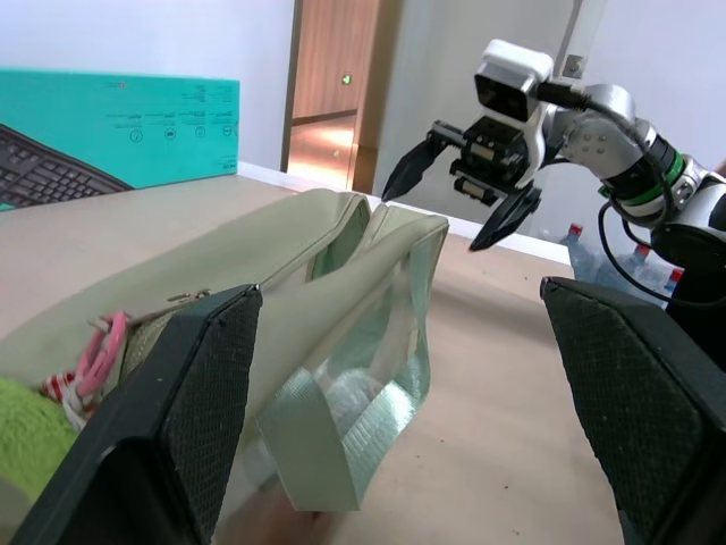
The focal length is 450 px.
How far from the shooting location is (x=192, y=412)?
2.57 inches

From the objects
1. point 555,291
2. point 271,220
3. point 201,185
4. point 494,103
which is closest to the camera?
point 555,291

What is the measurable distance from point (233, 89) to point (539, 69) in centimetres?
58.8

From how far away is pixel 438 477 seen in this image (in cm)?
28.0

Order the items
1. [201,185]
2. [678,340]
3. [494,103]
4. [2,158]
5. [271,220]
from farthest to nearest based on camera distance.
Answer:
1. [201,185]
2. [2,158]
3. [494,103]
4. [271,220]
5. [678,340]

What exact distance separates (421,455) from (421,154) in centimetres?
23.2

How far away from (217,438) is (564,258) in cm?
70.6

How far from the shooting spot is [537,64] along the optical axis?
299mm

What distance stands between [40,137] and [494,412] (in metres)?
0.590

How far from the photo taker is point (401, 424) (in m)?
0.237

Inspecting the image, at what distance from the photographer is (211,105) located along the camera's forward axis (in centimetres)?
72.2

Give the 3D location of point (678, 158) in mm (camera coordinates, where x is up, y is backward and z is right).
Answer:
(100, -378, 273)

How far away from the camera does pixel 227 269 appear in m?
0.208

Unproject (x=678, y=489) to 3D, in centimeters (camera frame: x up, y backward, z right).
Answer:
(-3.0, -6.0, 4.4)

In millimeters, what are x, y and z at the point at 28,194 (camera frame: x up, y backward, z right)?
(97, -534, -405)

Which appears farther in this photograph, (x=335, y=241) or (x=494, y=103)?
(x=494, y=103)

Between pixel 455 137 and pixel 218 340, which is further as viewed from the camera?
pixel 455 137

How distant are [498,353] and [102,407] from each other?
399mm

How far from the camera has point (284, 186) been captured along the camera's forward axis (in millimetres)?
791

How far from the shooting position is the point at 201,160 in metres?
0.734

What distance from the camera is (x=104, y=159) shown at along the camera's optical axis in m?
0.601

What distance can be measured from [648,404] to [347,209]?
0.225 metres

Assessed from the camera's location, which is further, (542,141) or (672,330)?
(542,141)
